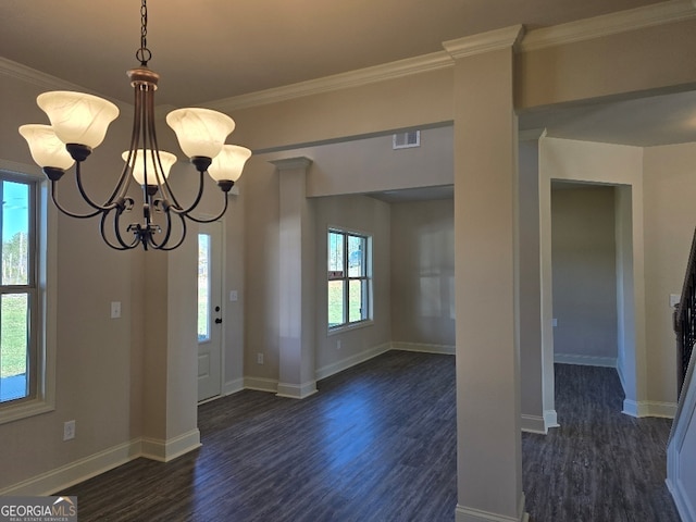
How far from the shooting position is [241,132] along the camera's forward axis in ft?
10.8

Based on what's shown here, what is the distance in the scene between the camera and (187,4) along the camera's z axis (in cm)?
210

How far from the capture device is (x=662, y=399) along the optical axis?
4441 millimetres

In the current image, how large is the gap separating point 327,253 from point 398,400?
220 centimetres

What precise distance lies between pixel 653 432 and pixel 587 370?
8.15ft

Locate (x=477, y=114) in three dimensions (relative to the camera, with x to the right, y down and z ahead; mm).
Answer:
(715, -805, 2469)

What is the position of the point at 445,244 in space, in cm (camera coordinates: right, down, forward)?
(170, -29, 782)

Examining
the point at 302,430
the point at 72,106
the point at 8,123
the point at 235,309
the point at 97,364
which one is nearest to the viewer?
the point at 72,106

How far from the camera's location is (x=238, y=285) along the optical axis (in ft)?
18.3

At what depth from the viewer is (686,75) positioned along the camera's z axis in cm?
211

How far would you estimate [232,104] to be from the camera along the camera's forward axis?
327 cm

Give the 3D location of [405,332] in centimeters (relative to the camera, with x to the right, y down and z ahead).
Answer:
(104, 129, 814)

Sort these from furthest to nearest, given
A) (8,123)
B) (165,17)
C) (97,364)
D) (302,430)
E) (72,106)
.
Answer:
1. (302,430)
2. (97,364)
3. (8,123)
4. (165,17)
5. (72,106)

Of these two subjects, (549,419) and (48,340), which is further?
(549,419)

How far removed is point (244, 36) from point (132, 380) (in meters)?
2.67

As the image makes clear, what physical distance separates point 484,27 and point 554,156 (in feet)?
7.77

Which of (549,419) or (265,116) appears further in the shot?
(549,419)

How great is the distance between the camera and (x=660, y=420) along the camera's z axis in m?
4.34

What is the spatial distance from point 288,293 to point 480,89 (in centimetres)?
347

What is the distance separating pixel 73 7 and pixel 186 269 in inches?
79.0

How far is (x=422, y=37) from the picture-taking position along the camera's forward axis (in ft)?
7.87

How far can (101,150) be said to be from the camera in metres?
3.33

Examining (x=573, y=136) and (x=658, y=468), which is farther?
(x=573, y=136)
